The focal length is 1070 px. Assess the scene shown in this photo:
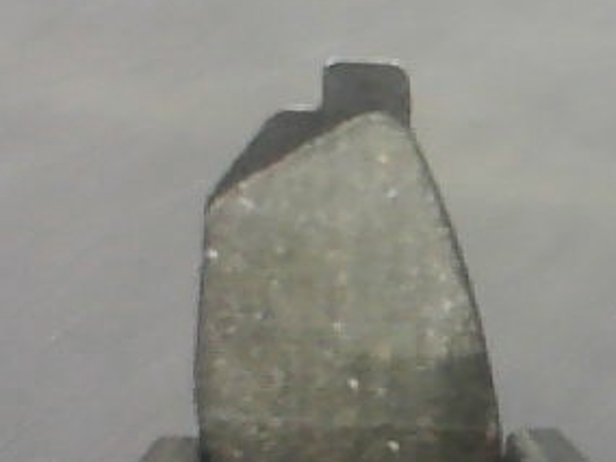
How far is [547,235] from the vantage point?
18.25 inches

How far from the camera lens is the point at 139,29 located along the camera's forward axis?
52.7 cm

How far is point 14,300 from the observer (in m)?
0.412

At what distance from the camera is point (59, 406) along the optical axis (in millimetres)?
384

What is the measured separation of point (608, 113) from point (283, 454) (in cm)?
44.4

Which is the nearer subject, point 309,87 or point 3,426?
point 3,426

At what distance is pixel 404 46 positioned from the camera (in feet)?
1.775

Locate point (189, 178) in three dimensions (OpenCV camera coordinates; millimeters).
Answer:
(-51, -22, 464)

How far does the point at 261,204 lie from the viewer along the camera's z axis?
120 mm

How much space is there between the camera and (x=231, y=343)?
0.119 meters

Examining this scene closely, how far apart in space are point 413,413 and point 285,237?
24 millimetres

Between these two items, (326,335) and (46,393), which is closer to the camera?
(326,335)

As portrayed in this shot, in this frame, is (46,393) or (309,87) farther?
(309,87)

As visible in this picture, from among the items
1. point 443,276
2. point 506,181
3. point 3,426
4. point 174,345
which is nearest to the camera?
point 443,276

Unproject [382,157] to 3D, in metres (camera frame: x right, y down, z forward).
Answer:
(0.008, -0.008, 0.119)

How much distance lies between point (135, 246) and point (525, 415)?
0.553ft

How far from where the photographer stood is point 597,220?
47.4cm

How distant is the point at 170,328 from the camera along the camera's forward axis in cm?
41.1

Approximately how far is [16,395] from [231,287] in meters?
0.286

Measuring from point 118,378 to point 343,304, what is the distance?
0.289 metres

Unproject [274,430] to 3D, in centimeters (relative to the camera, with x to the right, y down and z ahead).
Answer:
(-0.4, 2.2, 11.8)

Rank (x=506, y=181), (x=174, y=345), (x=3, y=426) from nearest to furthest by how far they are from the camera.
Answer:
1. (x=3, y=426)
2. (x=174, y=345)
3. (x=506, y=181)
